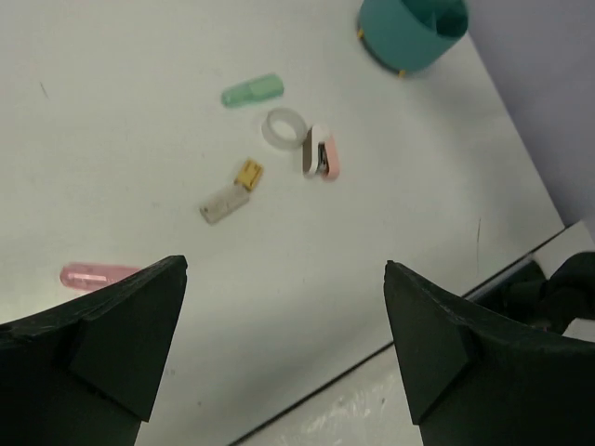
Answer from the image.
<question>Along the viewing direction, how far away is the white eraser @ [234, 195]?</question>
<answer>39.2 cm</answer>
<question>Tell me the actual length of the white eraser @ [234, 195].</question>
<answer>5.5 cm</answer>
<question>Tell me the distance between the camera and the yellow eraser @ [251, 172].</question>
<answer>40.8 cm</answer>
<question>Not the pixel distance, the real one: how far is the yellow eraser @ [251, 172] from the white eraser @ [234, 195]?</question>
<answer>3.5 cm</answer>
